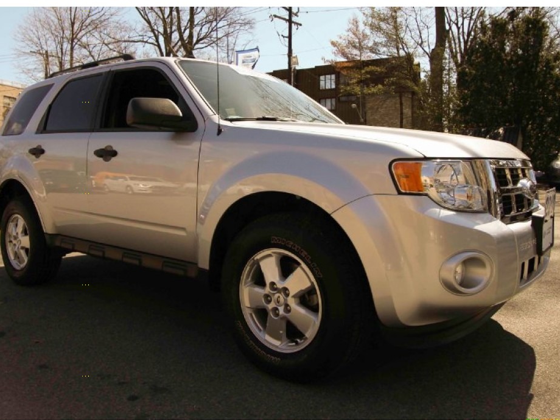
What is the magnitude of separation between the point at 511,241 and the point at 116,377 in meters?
2.06

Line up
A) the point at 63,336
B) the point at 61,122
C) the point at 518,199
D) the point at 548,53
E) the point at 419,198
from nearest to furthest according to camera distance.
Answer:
the point at 419,198 → the point at 518,199 → the point at 63,336 → the point at 61,122 → the point at 548,53

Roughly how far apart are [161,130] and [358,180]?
1.42 m

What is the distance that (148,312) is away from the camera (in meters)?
3.71

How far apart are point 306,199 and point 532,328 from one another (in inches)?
74.3

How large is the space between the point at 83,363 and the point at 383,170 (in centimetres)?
194

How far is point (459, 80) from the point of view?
1819 centimetres

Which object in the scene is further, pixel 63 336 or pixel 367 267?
pixel 63 336

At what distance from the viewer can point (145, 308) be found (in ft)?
12.5

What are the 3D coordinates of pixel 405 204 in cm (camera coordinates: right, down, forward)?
(54, -2, 218)

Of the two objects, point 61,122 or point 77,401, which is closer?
point 77,401

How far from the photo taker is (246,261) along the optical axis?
2.68 meters

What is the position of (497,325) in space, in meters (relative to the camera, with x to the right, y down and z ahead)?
(1.44, 0.77, 3.36)

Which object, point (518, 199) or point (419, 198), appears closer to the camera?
point (419, 198)

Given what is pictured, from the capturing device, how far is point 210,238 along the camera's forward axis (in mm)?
2876

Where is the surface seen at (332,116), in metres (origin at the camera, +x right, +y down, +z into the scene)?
(0.43, -0.77, 4.16)

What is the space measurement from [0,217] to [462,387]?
14.1ft

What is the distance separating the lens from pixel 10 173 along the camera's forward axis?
4399mm

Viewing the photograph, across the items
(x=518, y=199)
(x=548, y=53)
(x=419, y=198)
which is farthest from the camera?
(x=548, y=53)

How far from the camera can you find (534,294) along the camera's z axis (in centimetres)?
404

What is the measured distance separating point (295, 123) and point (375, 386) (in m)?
1.54

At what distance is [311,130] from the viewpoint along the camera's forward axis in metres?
2.67

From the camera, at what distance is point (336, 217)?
2330 millimetres
